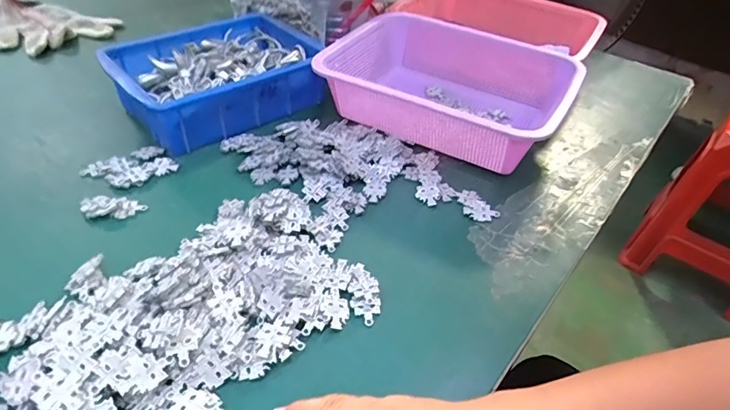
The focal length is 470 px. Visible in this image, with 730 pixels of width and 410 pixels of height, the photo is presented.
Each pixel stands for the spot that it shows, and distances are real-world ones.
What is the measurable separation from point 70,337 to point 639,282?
1517 mm

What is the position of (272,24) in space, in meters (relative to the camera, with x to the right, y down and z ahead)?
(-0.130, -0.257, 0.678)

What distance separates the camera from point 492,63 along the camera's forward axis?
0.697 m

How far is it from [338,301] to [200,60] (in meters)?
0.346

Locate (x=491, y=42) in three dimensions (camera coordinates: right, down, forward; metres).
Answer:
(0.178, -0.227, 0.654)

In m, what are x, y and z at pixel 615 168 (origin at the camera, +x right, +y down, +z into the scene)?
(0.313, -0.045, 0.574)

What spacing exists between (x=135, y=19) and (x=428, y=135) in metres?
0.591

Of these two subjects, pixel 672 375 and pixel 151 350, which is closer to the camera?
pixel 672 375

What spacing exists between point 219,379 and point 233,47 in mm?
415

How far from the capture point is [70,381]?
0.314m

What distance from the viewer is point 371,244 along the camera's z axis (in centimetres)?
45.6

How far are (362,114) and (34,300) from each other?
38.3 centimetres

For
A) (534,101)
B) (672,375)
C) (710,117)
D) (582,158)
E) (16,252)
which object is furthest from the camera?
(710,117)

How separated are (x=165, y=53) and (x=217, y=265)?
36.7cm

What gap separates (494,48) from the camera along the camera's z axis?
2.191 feet

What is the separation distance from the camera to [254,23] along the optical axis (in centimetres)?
68.9

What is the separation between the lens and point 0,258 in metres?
0.431

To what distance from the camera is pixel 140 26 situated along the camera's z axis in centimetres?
80.7

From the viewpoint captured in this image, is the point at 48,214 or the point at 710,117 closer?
the point at 48,214

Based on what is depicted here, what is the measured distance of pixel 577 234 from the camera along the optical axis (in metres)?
0.483

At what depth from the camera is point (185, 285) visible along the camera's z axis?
37.7 cm

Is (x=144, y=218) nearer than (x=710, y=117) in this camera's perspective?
Yes

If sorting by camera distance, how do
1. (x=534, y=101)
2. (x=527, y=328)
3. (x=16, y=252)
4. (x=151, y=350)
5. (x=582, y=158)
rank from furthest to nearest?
(x=534, y=101)
(x=582, y=158)
(x=16, y=252)
(x=527, y=328)
(x=151, y=350)
